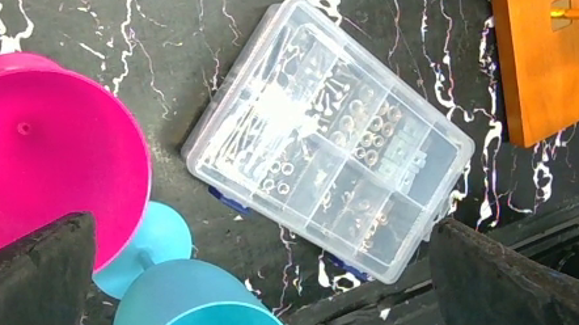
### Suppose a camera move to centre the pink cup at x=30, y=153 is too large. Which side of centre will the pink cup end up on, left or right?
right

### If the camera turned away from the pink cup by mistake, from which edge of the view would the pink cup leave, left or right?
left

